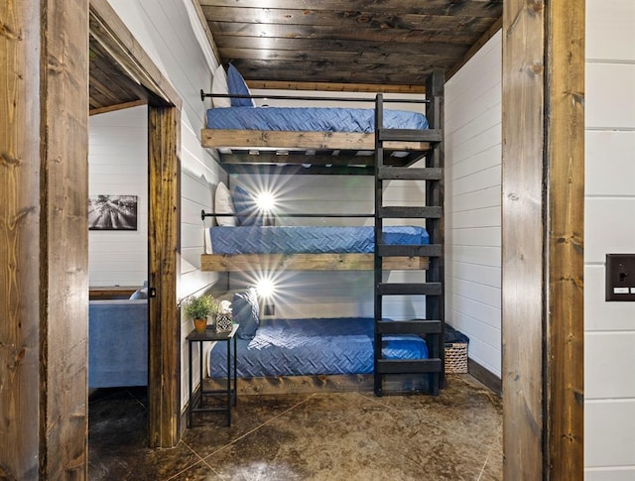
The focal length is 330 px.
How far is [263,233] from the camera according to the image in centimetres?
282

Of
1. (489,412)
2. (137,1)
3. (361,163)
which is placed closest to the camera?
(137,1)

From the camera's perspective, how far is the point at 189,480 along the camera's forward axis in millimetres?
1801

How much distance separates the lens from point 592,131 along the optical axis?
740 mm

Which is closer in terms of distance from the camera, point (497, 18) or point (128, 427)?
point (128, 427)

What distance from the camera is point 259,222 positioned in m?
3.81

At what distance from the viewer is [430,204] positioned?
9.84 ft

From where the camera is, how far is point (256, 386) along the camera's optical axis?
2771 mm

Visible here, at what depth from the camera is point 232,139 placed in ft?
9.18

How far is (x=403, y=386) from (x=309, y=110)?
8.45ft

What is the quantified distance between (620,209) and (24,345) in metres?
1.38

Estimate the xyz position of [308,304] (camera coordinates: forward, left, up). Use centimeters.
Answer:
(394, 11, -78)

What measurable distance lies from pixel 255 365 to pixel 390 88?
341 centimetres

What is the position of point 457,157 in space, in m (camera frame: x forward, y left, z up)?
(3.44, -1.48, 0.88)

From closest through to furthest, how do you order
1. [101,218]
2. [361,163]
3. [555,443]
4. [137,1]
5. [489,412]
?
[555,443]
[137,1]
[489,412]
[361,163]
[101,218]

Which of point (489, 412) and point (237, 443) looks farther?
point (489, 412)

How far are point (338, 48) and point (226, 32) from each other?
1041 millimetres

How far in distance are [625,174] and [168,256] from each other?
7.02 ft

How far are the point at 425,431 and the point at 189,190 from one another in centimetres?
241

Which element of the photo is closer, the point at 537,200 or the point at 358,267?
the point at 537,200

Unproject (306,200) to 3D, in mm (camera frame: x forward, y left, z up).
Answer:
(3947, 138, 481)

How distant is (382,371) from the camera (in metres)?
2.76

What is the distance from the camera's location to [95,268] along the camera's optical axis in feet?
13.9
